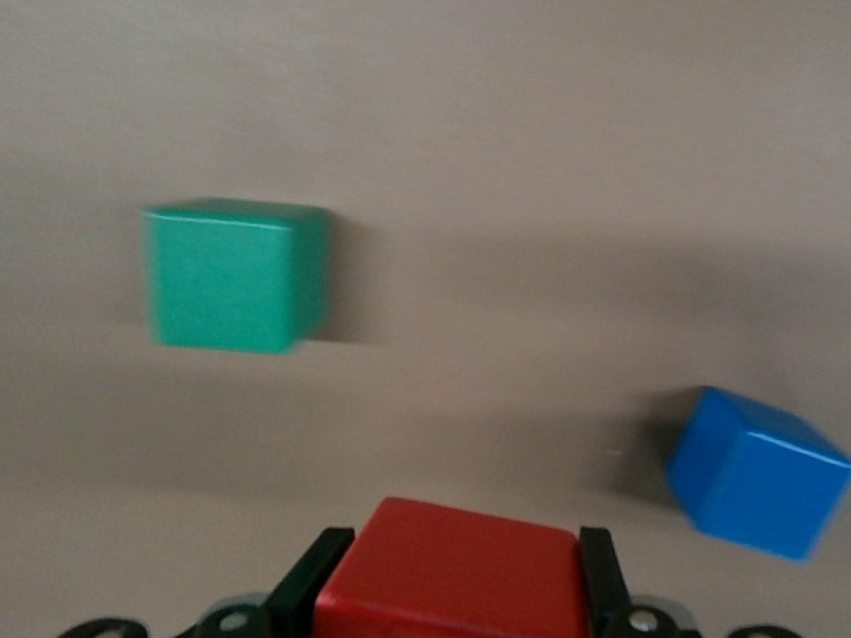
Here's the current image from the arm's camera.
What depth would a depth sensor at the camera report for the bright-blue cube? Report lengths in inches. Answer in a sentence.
Looking through the camera, the bright-blue cube is about 10in away.
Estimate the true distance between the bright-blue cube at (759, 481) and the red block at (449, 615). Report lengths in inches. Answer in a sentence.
The Euclidean distance from the bright-blue cube at (759, 481) to the red block at (449, 615) measures 7in.
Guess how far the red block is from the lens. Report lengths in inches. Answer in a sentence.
The camera is separated from the red block by 5in.
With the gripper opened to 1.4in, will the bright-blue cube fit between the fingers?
Nope
